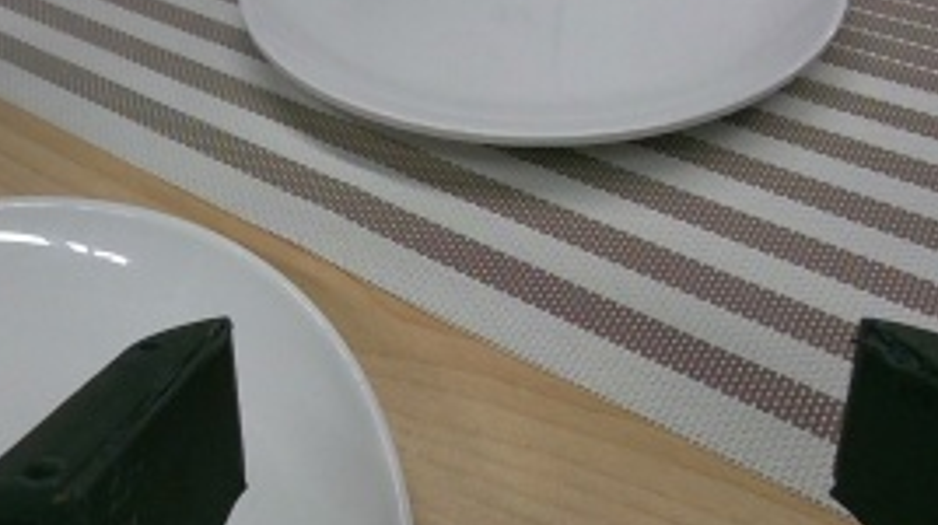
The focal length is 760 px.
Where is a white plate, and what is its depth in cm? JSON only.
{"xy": [488, 15], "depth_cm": 26.3}
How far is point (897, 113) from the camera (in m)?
0.226
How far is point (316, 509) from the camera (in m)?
0.139
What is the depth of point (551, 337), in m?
0.179
